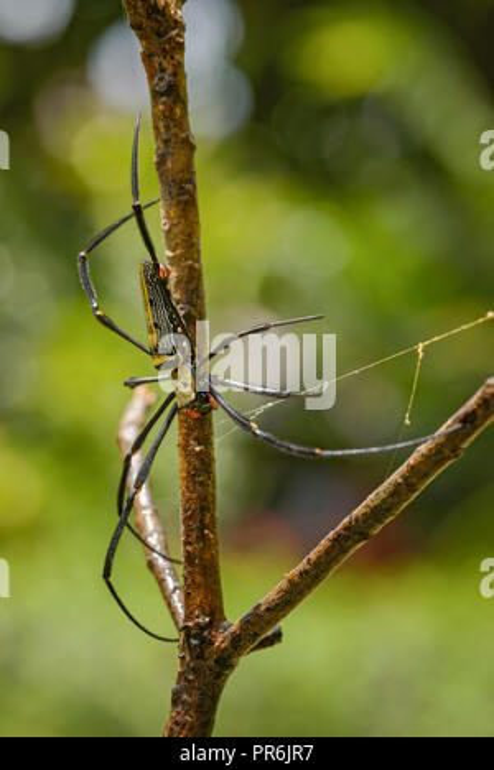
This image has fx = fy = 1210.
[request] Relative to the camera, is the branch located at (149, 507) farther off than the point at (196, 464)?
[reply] Yes.
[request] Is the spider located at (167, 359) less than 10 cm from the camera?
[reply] No.
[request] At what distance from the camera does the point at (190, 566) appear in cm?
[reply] 28.8
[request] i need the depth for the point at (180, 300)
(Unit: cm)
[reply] 28.7
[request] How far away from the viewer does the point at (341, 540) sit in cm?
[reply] 26.2
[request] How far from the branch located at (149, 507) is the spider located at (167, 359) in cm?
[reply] 4.7
